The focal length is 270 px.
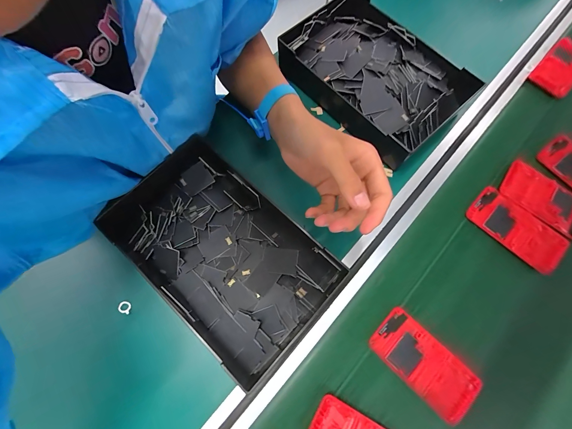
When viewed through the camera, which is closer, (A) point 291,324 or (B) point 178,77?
(B) point 178,77

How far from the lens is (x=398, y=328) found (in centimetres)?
32.1

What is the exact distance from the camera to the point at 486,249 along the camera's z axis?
369 mm

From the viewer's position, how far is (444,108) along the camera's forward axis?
15.94 inches

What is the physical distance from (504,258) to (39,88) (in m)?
0.505

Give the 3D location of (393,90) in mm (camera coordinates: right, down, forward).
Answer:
(147, -170, 364)

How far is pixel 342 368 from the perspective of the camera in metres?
0.319

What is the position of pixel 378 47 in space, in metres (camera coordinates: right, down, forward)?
(0.136, -0.246, 0.391)

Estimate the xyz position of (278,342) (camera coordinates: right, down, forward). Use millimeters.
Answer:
(-9, 146, 302)

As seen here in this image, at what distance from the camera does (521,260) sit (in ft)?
1.156

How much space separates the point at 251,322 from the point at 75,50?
0.283 metres

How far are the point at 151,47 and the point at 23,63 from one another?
0.262ft

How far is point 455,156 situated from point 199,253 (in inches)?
15.10

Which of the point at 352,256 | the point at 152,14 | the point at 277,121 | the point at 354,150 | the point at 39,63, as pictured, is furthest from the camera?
the point at 352,256

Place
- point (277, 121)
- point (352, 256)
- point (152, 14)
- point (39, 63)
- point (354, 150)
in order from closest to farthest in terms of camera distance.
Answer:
1. point (39, 63)
2. point (152, 14)
3. point (354, 150)
4. point (277, 121)
5. point (352, 256)

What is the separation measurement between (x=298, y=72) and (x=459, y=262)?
1.205ft

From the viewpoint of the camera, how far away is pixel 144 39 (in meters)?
0.196

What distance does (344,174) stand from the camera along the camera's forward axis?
0.244 m

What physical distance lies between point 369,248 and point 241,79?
0.964ft

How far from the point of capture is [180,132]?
0.323 metres

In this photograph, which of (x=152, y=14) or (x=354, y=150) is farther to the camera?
(x=354, y=150)

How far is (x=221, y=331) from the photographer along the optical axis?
29.9cm

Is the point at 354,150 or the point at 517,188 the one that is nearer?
the point at 354,150
